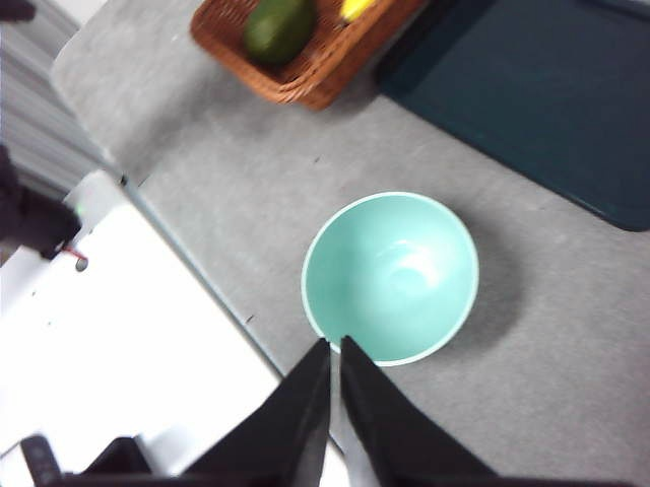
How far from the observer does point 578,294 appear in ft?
1.01

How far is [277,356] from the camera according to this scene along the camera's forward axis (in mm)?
377

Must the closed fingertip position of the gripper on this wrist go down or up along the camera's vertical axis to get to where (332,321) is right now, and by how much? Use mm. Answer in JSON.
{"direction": "down", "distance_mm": 27}

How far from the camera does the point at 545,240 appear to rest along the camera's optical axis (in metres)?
0.33

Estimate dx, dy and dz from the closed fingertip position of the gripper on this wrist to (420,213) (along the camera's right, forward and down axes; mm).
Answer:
(62, 203, -50)

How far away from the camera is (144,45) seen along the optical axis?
23.80 inches

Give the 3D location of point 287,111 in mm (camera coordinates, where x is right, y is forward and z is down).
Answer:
(-46, 467, -134)

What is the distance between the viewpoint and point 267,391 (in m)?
0.37

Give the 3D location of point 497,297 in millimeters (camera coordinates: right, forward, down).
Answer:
(117, 327, 40)

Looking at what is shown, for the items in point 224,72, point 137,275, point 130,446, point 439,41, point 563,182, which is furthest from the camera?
point 224,72

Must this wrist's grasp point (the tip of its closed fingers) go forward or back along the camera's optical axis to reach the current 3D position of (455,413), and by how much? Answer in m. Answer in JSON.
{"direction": "forward", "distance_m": 0.189}

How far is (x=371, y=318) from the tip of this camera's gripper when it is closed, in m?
0.23

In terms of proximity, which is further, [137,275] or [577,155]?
[137,275]

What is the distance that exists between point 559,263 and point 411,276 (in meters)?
0.10

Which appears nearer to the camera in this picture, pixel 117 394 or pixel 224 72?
pixel 117 394

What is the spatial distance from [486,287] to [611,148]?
0.436 ft

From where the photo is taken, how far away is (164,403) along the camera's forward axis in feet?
1.31

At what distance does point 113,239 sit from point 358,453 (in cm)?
47.1

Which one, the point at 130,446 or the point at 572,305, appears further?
the point at 130,446

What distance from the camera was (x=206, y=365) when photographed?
1.304 ft

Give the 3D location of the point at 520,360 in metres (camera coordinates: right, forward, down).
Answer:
(0.125, 0.307, 0.079)

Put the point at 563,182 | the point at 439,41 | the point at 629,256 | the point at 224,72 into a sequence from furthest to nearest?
the point at 224,72 → the point at 439,41 → the point at 563,182 → the point at 629,256

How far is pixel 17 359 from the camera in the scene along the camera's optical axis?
48.9 cm

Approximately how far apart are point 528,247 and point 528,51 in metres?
0.17

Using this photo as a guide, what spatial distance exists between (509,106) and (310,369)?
0.34 m

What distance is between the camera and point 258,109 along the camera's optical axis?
484mm

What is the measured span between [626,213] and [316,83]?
9.86 inches
